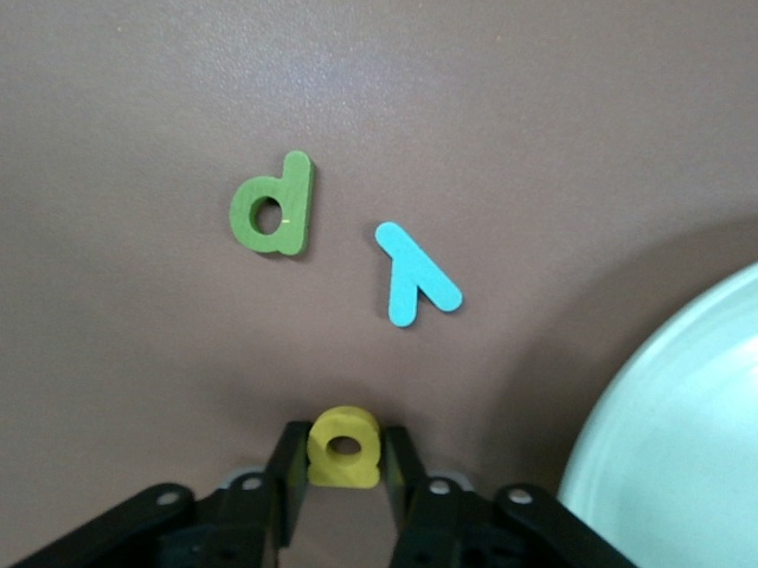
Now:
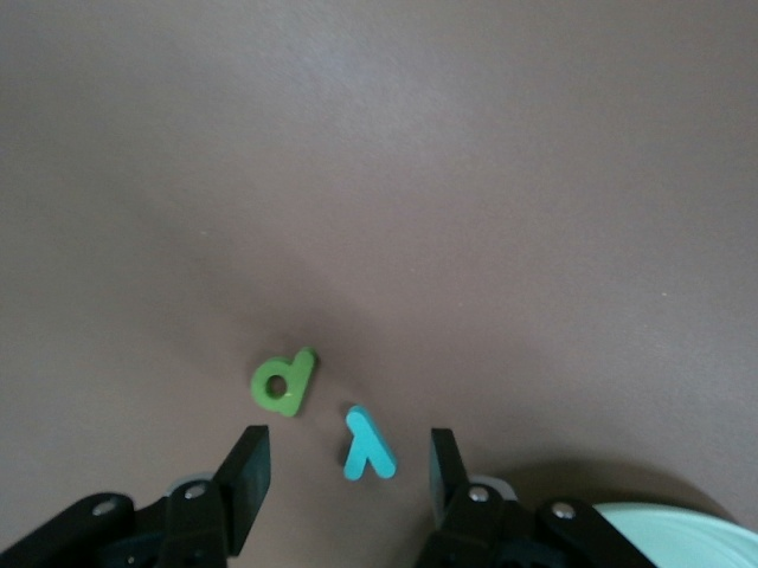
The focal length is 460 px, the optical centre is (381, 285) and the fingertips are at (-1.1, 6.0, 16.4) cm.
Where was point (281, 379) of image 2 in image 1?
[270, 202]
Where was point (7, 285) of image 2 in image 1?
out of view
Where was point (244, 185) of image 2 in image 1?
out of view
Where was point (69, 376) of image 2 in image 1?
out of view
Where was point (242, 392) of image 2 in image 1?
[221, 235]
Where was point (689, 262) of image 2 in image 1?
out of view
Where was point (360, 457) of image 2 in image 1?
[408, 286]
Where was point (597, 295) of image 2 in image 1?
out of view
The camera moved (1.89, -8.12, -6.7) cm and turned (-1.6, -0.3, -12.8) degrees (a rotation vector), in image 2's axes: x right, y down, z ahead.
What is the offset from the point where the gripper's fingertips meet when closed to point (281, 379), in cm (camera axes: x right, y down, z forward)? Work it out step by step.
Match in image 1: (270, 202)
Lens distortion: small
Without the rotation = (270, 202) rotated by (1.6, 0.3, 12.8) degrees = (295, 166)
Parallax in y = 166 − 379 = -213 px
Pixels from centre = 166 − 285 = -119 px
Depth = (focal length × move down − pixels from centre × move ahead) / parallax = (460 × (-8.12) − (-119) × (-6.7)) / (-213) = (-3735.2 − 797.3) / (-213) = -4532.5 / (-213) = 21.3 cm
Right of the camera = (x − centre x) × depth / focal length = (281 − 381) × 21.3 / 460 = -4.6 cm
Down from the camera = (y − centre y) × depth / focal length = (379 − 285) × 21.3 / 460 = 4.4 cm
Offset = (right, down, depth) − fingertips = (-4.6, 4.4, 21.3) − (-1.1, 6.0, 16.4) = (-3.5, -1.6, 4.9) cm
Is that point where the fingertips would close? no
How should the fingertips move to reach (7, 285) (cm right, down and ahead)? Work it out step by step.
Match in image 1: out of view, so can't triangulate
Depth ≈ 22.0 cm
Right of the camera ≈ -18.1 cm
Down from the camera ≈ 0.0 cm
Offset = (right, down, depth) − fingertips = (-18.1, 0.0, 22.0) − (-1.1, 6.0, 16.4) = (-17.0, -6.0, 5.6) cm
Is that point where the fingertips would close? no
